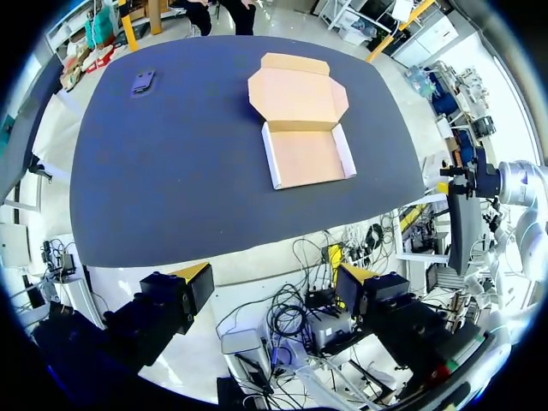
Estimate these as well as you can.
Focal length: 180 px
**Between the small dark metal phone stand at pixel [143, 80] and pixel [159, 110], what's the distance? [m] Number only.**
0.133

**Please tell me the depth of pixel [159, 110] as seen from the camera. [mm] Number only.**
332

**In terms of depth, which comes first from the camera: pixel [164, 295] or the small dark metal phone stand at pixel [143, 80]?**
pixel [164, 295]

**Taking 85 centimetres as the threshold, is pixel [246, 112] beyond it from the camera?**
No

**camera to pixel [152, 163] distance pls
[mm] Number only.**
316

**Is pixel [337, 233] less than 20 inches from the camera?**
No

